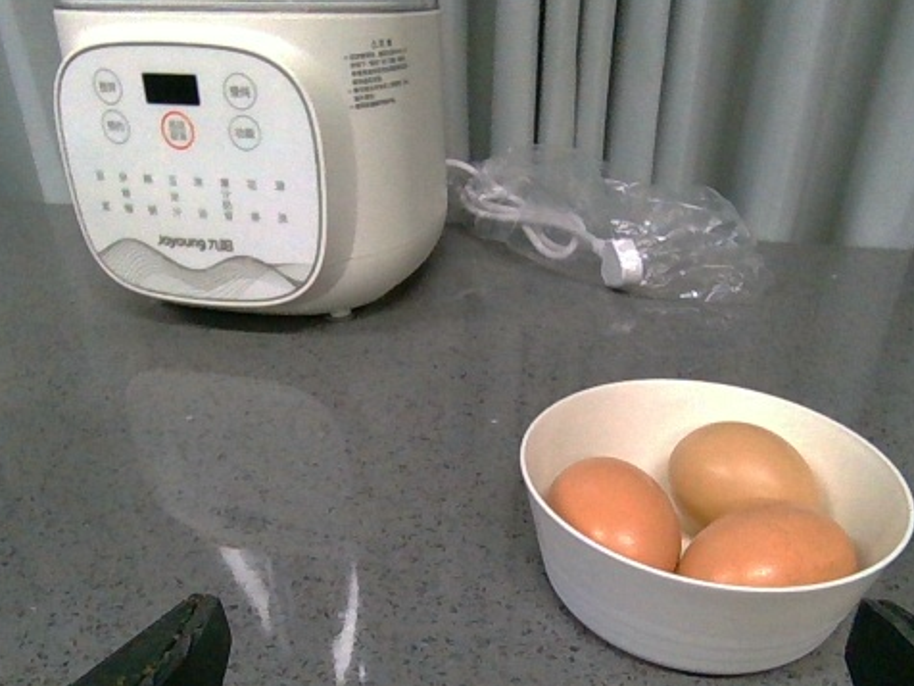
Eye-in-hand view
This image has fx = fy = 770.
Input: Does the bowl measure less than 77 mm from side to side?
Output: Nope.
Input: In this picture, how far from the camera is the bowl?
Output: Approx. 207 mm.
